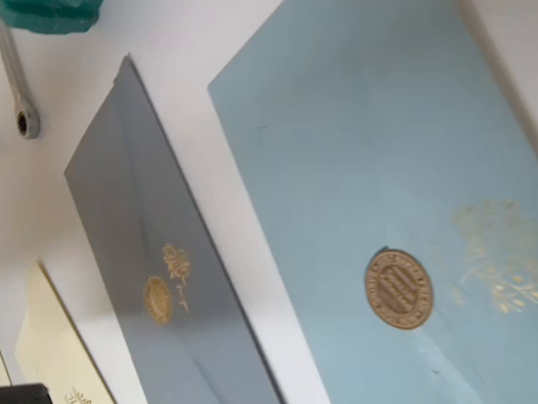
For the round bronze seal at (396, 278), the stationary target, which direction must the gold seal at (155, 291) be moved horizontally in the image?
Right
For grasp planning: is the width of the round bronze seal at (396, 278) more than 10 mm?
Yep
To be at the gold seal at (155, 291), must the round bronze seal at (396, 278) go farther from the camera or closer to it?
Farther
